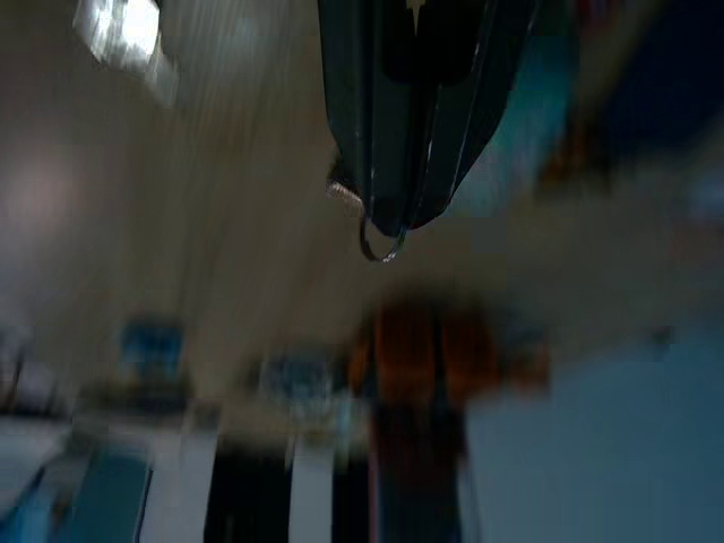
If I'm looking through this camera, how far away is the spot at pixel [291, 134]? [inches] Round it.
About 10 in.

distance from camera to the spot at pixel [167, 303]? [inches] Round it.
18 in from the camera.

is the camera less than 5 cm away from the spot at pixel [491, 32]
No.

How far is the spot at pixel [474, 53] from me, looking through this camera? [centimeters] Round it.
That's 7 cm.

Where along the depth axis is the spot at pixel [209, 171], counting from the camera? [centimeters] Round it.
29 cm, roughly.

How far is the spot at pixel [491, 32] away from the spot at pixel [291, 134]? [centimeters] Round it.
About 21 cm apart.

